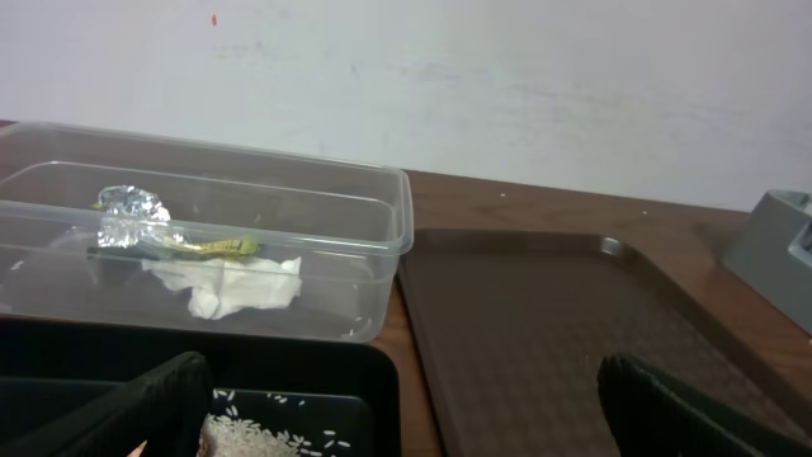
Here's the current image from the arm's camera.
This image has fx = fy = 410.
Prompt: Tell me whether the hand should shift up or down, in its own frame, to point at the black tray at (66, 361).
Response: Down

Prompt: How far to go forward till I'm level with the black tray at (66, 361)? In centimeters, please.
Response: About 11.8 cm

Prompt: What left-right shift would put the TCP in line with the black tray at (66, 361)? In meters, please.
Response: Left: 0.210 m

